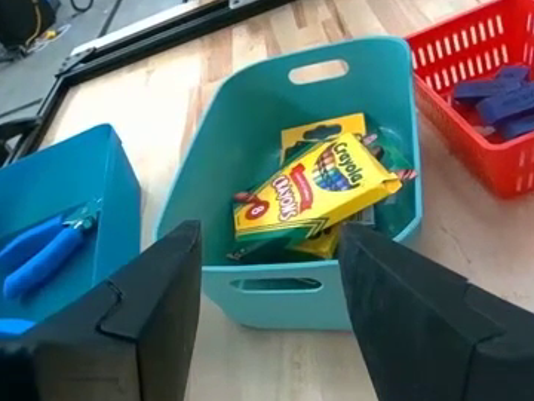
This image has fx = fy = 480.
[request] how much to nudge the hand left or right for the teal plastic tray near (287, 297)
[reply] Right by 0.019 m
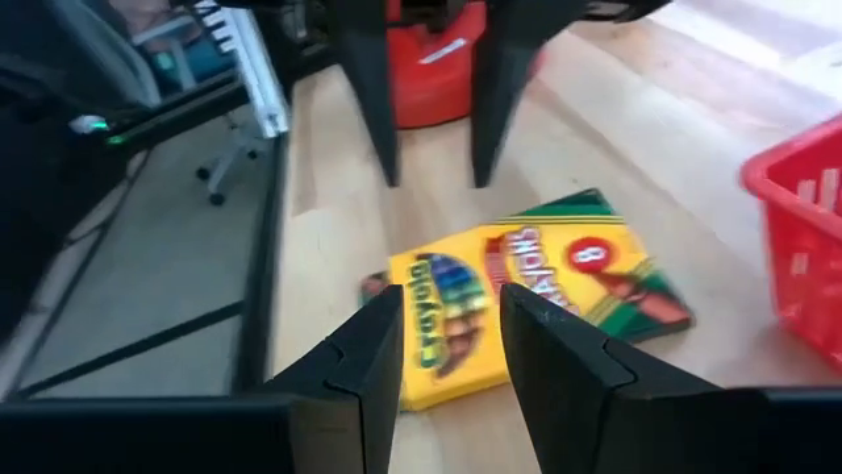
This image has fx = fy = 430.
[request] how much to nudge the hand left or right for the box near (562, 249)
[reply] Right by 0.047 m
